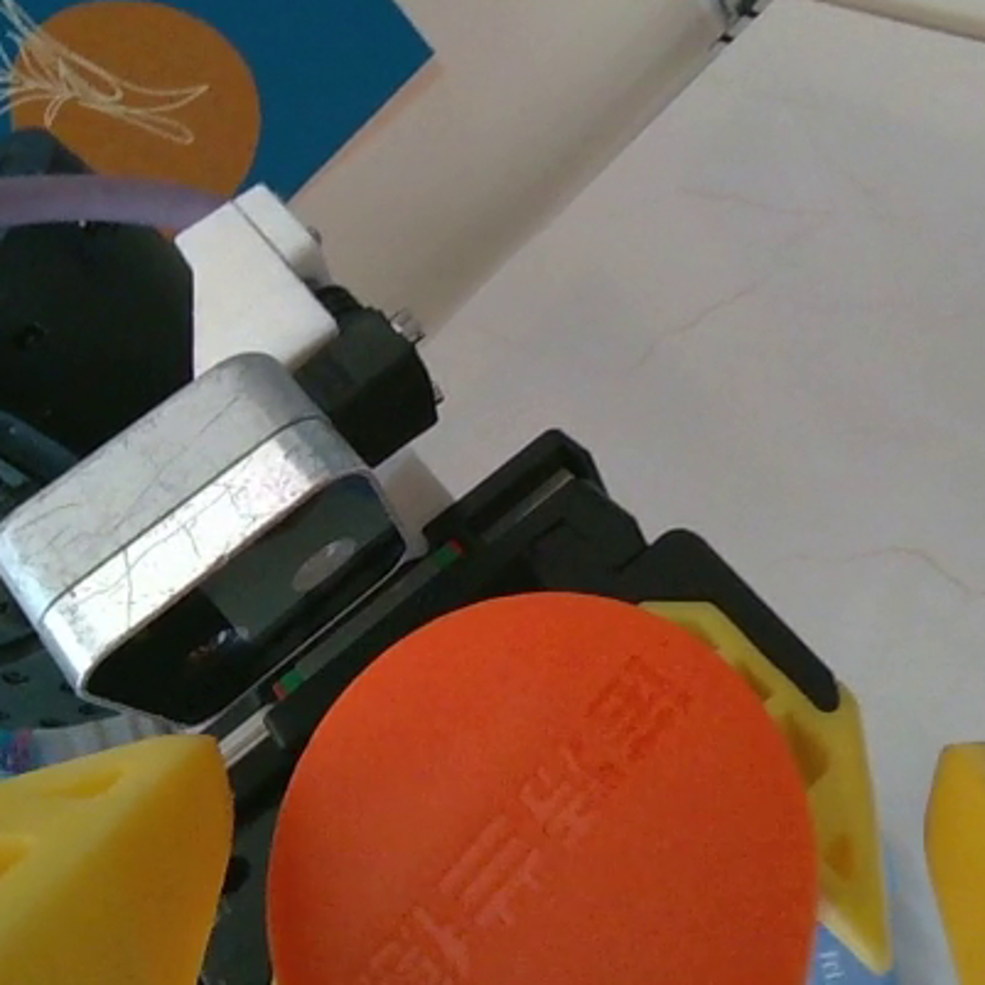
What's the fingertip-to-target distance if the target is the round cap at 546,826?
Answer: 9 mm
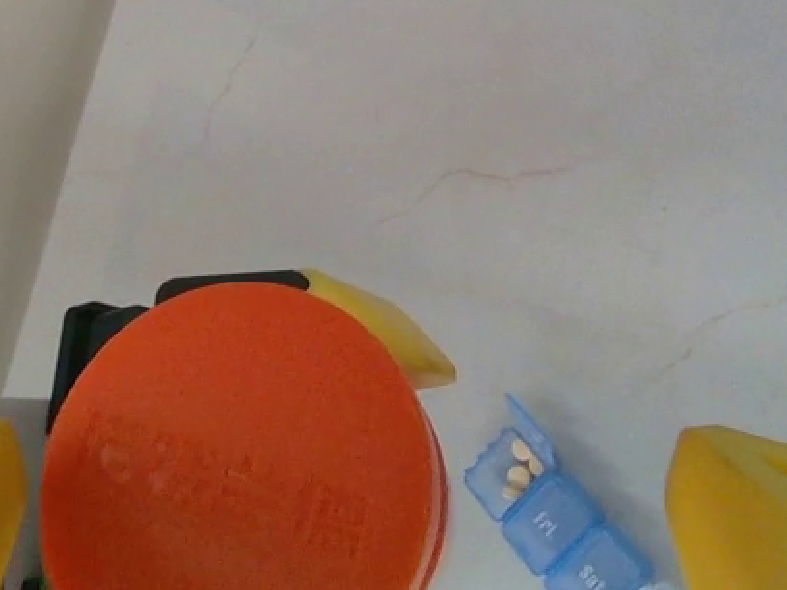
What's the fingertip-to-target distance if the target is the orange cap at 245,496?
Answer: 13 mm
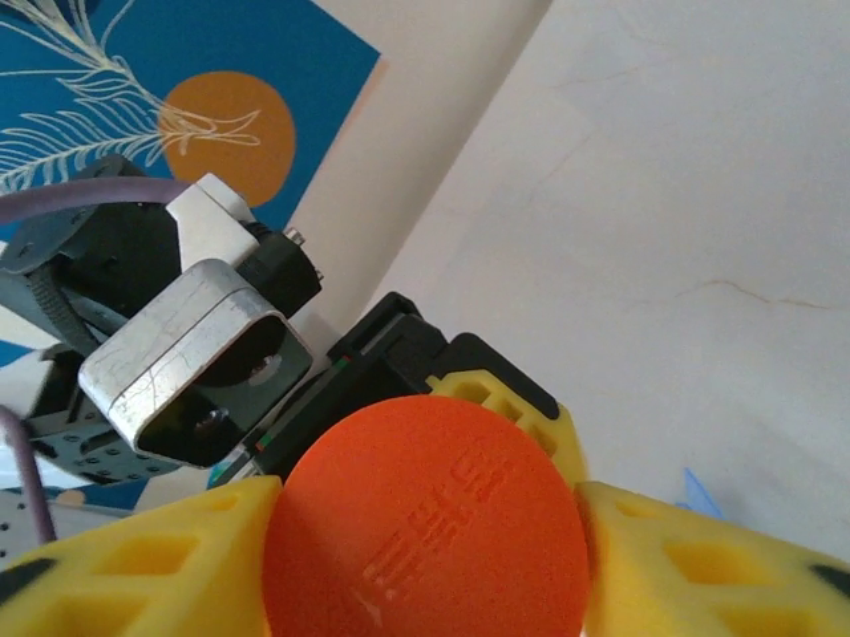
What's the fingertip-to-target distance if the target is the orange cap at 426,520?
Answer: 17 mm
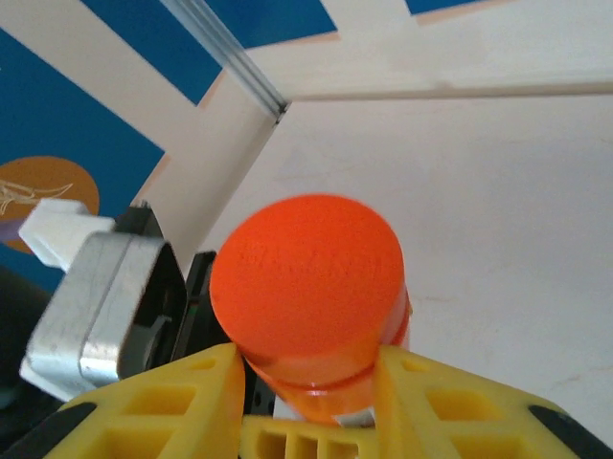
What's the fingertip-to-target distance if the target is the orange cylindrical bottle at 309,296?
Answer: 19 mm
